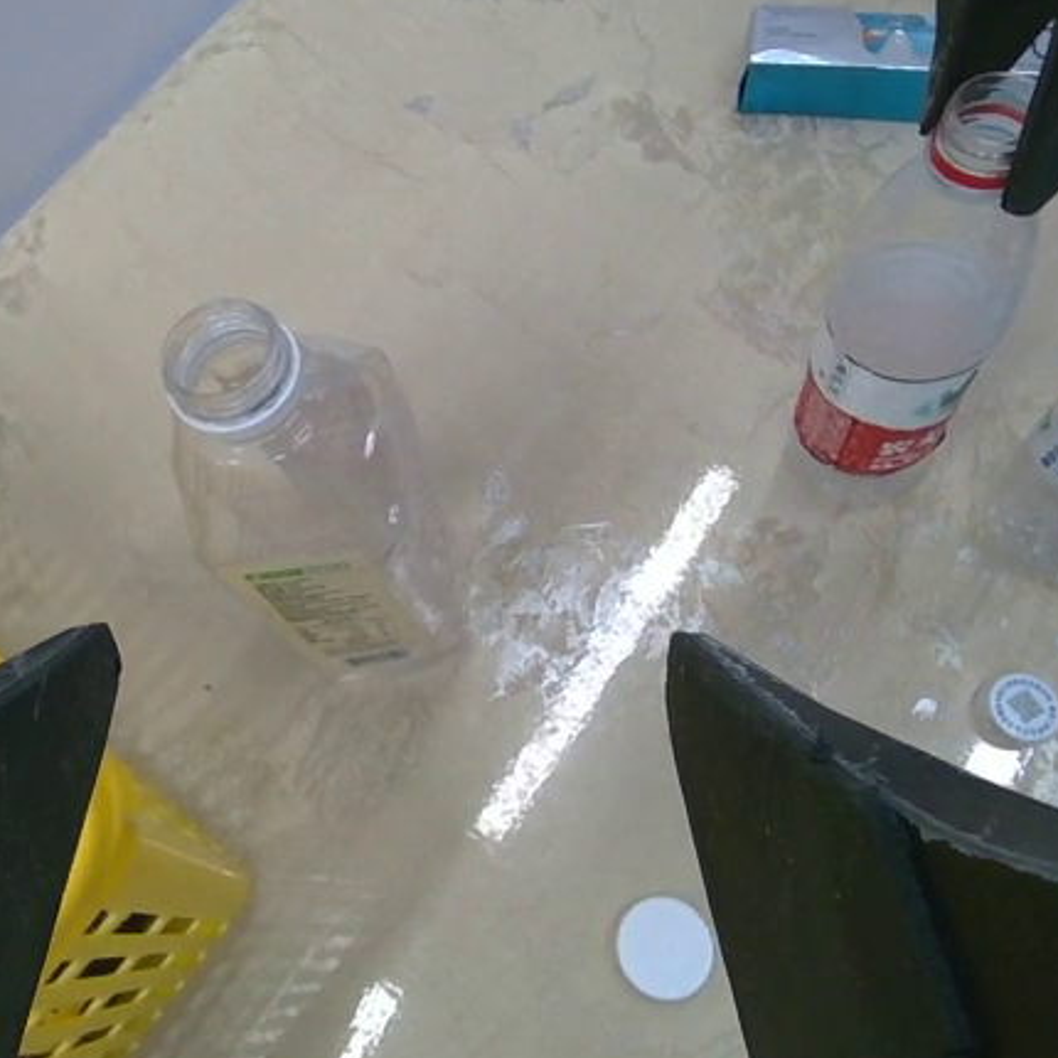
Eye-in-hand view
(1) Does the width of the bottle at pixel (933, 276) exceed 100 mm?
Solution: no
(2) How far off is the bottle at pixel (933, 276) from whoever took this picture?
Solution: approximately 31.7 cm
